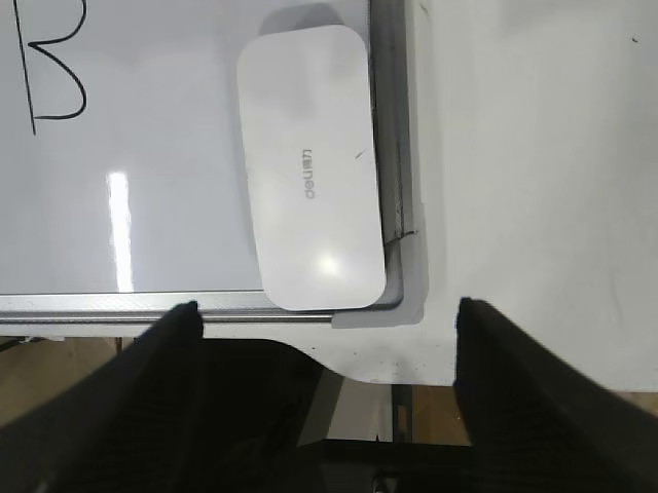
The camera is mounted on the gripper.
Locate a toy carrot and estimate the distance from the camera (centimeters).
This image doesn't seem to have a toy carrot in it.
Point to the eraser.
(309, 169)
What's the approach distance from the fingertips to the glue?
This photo doesn't show any glue.
